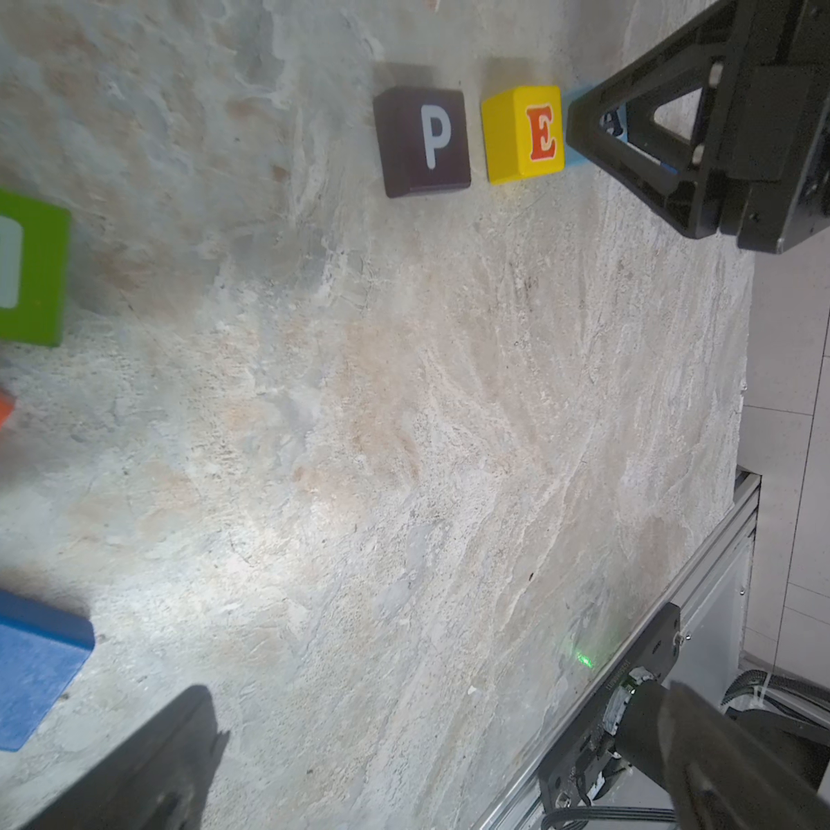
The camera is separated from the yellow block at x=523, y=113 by 0.174 metres.
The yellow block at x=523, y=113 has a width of 0.033 metres.
